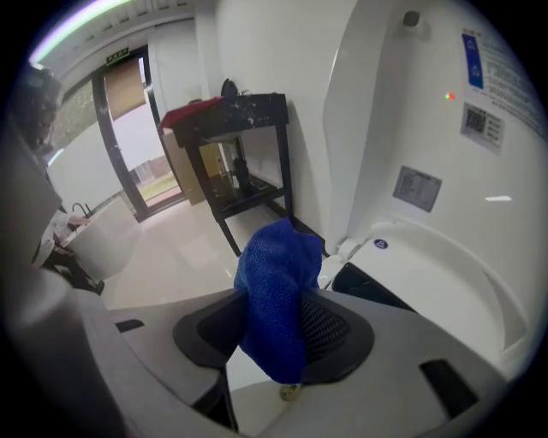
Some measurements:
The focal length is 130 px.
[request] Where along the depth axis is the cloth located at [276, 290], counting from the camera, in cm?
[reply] I'd estimate 9.3 centimetres.
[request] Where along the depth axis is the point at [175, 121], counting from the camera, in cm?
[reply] I'd estimate 35.6 centimetres.
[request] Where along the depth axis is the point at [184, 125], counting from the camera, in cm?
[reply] I'd estimate 38.4 centimetres.
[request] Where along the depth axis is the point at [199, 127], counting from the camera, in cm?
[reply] I'd estimate 42.1 centimetres.
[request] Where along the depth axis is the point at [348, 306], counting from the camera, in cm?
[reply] I'd estimate 5.7 centimetres.
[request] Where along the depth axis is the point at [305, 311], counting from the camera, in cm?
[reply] I'd estimate 8.6 centimetres.
